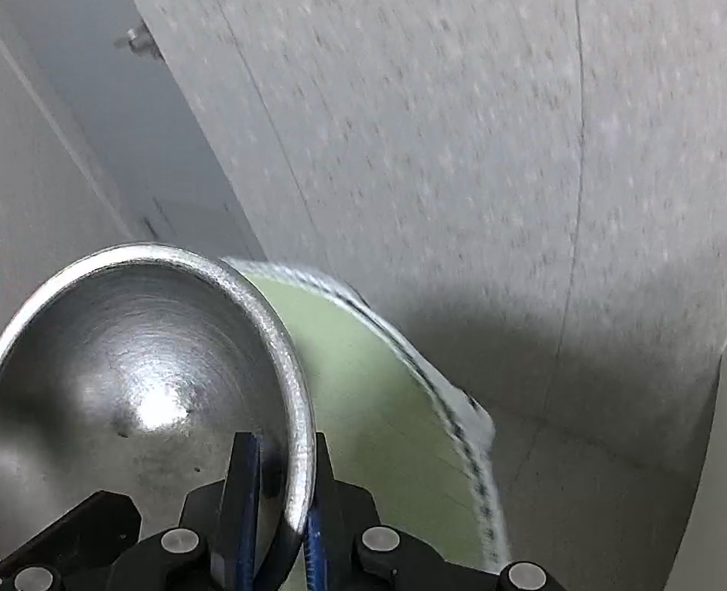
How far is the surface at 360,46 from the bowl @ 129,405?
679 millimetres
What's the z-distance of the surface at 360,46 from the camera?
668 millimetres
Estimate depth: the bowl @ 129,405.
142 millimetres
